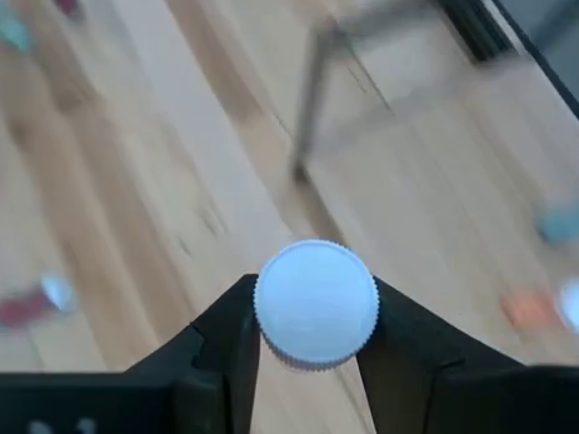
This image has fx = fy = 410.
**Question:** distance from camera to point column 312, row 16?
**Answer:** 37.9 centimeters

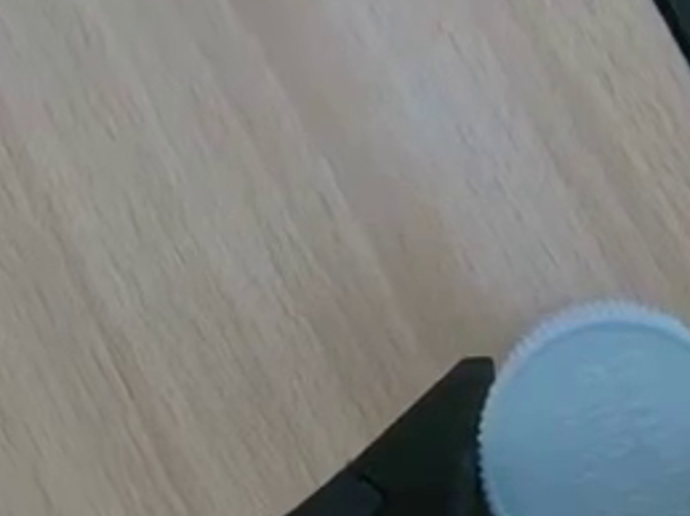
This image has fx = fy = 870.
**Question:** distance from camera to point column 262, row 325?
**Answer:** 14.9 centimeters

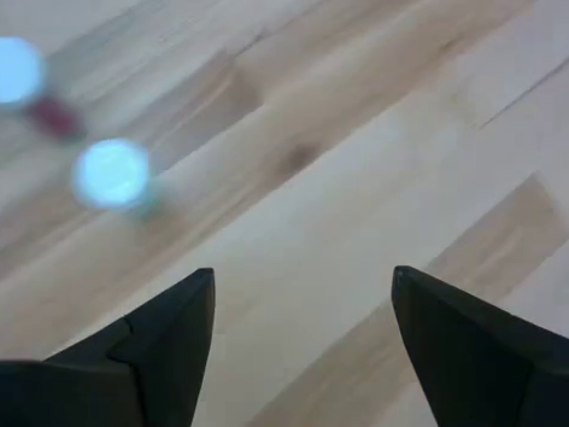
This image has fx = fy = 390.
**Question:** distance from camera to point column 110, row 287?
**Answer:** 19.6 centimeters

